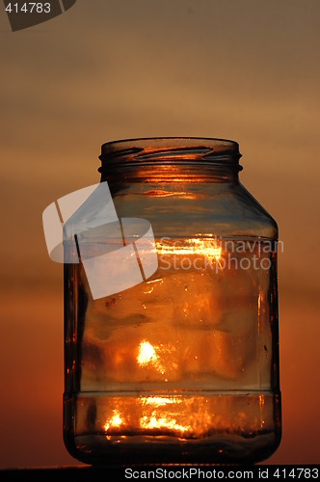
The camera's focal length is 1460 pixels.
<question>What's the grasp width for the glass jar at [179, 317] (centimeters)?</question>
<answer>9.9</answer>
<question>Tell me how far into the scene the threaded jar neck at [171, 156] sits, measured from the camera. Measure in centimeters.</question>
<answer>69.6</answer>
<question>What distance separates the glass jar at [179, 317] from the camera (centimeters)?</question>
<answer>68.3</answer>
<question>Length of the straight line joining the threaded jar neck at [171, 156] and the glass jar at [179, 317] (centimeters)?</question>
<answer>7.7</answer>
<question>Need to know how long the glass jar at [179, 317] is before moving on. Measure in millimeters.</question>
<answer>154</answer>
